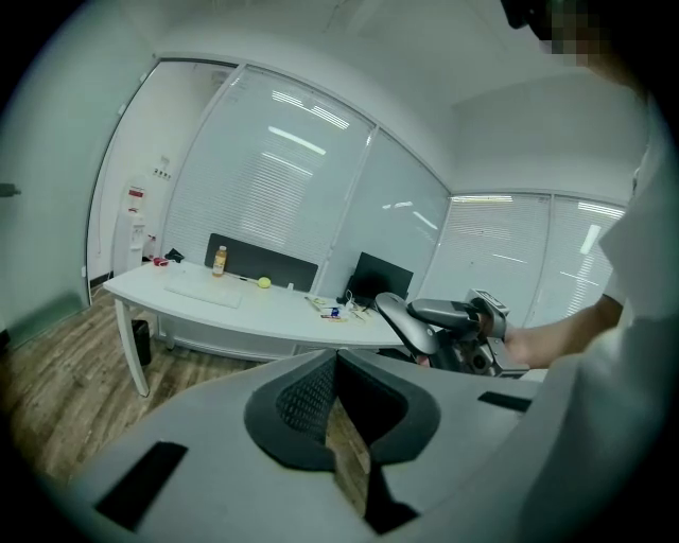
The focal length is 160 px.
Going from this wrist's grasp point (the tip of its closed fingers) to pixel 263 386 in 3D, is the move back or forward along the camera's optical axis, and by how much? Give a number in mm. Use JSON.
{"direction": "back", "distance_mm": 52}

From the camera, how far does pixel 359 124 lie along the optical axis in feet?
3.217

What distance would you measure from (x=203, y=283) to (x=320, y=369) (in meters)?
0.894

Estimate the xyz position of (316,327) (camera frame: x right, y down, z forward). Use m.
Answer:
(-0.101, 0.263, 0.734)

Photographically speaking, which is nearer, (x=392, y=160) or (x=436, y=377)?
(x=436, y=377)

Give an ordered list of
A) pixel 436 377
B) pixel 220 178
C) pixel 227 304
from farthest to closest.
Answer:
pixel 220 178 → pixel 227 304 → pixel 436 377

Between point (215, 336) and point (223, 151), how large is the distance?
1.323 meters

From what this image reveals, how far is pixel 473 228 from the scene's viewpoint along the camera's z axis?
48.72 inches

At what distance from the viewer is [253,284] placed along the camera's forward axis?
2.990 feet

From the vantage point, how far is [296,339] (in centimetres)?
61.9

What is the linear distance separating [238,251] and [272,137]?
30.57 inches

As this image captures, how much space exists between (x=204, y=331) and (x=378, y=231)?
1.593 metres

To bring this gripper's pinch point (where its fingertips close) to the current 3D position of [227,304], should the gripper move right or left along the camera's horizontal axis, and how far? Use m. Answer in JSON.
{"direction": "left", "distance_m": 0.470}

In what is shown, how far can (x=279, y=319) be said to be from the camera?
673 mm

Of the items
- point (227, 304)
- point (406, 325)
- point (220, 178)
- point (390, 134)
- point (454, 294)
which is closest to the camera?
point (406, 325)

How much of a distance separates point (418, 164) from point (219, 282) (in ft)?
6.017

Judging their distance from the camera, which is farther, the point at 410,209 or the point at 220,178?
the point at 410,209

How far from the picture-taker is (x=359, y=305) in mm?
1241

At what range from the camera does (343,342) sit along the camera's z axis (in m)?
0.718

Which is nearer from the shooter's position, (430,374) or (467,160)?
(430,374)

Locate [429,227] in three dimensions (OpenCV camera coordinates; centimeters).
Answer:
(92.3, -45.1, 146.4)

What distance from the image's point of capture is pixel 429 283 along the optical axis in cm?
156.6

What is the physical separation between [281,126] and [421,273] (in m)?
1.752

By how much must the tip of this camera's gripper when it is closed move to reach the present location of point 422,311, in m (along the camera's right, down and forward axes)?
(0.104, -0.001, 0.085)

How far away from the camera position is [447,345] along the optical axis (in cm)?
20.0

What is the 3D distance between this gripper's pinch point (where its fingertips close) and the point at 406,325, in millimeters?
126

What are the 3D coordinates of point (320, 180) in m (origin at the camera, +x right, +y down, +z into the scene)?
(-0.115, -0.622, 1.001)
